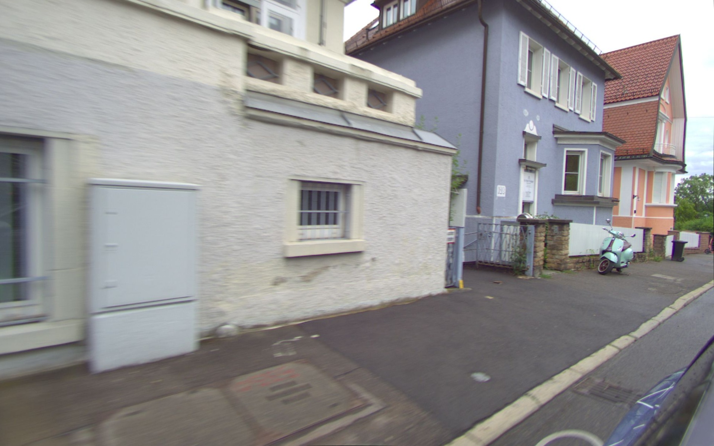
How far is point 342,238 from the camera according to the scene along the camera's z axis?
472 cm

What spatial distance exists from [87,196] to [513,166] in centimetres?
1125

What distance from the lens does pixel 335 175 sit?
14.9 feet

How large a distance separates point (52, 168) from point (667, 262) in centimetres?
1865

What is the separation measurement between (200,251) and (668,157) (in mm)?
26935

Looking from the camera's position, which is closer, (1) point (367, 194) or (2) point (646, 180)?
(1) point (367, 194)

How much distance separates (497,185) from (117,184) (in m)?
10.2

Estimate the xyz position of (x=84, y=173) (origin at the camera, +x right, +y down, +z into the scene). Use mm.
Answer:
(-2134, -348, 2948)

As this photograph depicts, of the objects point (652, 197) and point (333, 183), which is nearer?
point (333, 183)

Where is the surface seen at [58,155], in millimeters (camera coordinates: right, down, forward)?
(-2259, -470, 2836)

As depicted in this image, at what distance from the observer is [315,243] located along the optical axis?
433 centimetres

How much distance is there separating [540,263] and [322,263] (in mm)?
6202

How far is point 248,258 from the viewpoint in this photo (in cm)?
386

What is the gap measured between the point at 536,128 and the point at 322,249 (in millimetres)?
10712

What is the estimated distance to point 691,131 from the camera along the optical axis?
82.2 feet

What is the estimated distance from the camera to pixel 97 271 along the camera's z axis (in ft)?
9.07

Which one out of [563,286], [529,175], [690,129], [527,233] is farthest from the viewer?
[690,129]

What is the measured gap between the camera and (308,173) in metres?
4.30

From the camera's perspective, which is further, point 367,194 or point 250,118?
point 367,194

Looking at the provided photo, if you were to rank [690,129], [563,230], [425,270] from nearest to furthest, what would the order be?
1. [425,270]
2. [563,230]
3. [690,129]

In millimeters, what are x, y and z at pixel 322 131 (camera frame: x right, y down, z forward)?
(-348, -1002, 4378)

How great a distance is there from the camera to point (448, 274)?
648 centimetres

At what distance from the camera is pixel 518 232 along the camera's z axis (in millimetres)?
9246
